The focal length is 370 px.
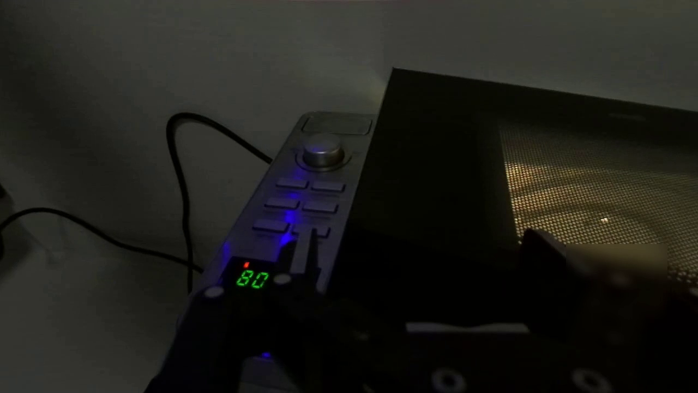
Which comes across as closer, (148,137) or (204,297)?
(204,297)

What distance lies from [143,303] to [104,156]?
243 mm

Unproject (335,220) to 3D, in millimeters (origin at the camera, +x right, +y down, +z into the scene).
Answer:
(-5, 16, 242)

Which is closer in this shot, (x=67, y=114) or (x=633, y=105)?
(x=633, y=105)

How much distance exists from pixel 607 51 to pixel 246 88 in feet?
1.034

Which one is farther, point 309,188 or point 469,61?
point 469,61

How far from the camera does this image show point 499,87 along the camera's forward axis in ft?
1.053

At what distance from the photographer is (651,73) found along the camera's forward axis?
293 mm

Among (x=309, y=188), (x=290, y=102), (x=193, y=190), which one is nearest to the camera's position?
(x=309, y=188)

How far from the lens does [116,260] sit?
0.652m

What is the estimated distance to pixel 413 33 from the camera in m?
0.310

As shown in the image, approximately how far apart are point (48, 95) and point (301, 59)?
0.325 metres

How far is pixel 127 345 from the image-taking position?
54.2 cm

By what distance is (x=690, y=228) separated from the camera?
1.049 feet

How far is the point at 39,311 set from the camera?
23.95 inches

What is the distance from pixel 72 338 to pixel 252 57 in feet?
1.702

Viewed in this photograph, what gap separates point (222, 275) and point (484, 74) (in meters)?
0.264

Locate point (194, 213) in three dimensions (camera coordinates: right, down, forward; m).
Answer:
(-0.209, 0.025, 0.527)

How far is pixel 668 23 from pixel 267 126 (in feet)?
1.138

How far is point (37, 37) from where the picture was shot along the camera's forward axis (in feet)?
1.290

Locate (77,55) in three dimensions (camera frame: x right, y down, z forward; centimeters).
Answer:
(-28.2, -14.9, 39.6)

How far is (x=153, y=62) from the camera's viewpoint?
382 mm

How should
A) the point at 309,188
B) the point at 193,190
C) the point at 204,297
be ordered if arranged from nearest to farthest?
the point at 204,297, the point at 309,188, the point at 193,190
